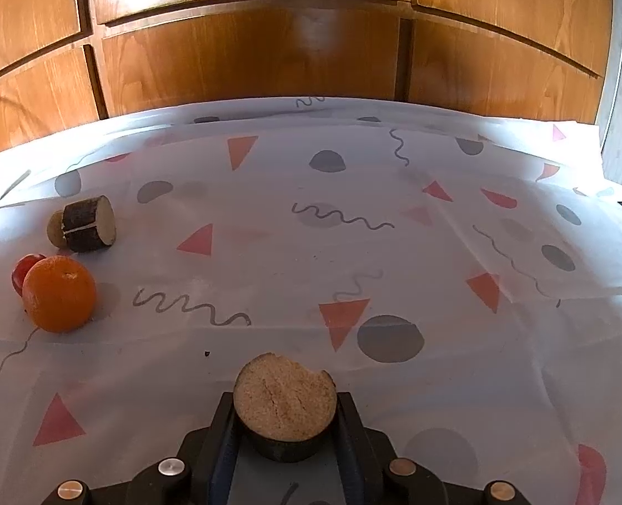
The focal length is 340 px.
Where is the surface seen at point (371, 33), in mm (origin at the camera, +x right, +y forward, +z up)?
(77, 353, 273)

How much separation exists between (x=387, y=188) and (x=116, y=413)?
231 millimetres

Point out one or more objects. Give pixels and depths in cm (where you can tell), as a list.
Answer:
- dark cut cylinder (89, 223): 17.8 cm
- tomato (25, 267)

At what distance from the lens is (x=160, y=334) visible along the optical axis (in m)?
0.143

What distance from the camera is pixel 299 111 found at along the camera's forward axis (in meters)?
0.380

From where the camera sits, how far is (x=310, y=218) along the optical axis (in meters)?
0.221

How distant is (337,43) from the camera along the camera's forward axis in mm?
360

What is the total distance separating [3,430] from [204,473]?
0.116 metres

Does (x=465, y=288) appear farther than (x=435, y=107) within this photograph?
No

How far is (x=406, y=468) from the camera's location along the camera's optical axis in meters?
0.070

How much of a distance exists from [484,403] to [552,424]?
38mm

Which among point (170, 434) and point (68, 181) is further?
point (68, 181)

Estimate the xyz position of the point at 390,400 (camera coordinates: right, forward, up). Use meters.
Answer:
(0.032, 0.121, -0.056)

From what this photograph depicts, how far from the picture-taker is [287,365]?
112 millimetres

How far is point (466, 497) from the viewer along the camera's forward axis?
6.2 centimetres

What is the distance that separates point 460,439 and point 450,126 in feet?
1.248

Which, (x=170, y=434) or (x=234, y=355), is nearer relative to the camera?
(x=170, y=434)

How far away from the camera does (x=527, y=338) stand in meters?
0.146
